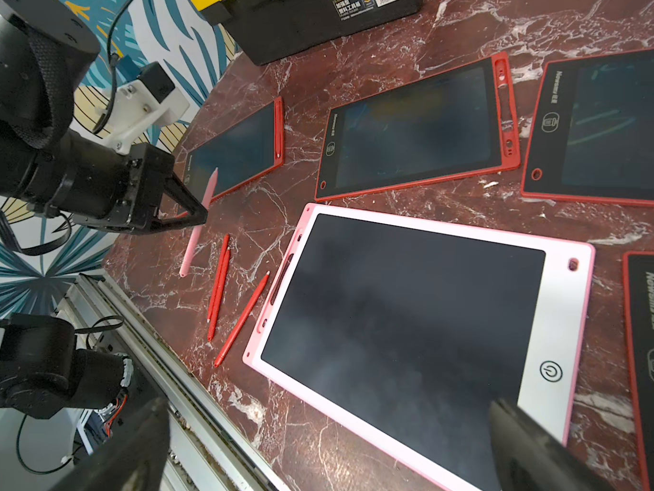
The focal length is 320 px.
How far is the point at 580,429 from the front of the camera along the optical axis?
212 mm

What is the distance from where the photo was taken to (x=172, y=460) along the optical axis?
36.3 cm

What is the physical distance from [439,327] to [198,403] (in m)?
0.286

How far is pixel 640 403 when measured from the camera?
0.200 m

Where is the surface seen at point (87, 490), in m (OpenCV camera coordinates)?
(-0.048, 0.046, 0.067)

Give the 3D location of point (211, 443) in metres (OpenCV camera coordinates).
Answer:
(-0.121, 0.192, 0.345)

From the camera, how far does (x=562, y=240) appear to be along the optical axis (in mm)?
252

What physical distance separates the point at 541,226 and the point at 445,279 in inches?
3.44

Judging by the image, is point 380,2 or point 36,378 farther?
point 380,2

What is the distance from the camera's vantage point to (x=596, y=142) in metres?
0.266

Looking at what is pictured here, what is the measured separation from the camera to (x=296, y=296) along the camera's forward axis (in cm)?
35.8

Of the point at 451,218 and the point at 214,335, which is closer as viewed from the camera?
the point at 451,218

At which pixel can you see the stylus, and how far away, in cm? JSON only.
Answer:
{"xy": [194, 242], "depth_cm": 43.6}

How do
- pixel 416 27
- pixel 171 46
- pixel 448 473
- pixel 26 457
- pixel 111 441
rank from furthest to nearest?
pixel 171 46 → pixel 26 457 → pixel 416 27 → pixel 448 473 → pixel 111 441

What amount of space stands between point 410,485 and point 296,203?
0.297 metres

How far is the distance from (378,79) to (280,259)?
26.4cm

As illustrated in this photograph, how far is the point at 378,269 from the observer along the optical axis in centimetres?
32.1

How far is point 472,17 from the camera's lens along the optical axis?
393 millimetres
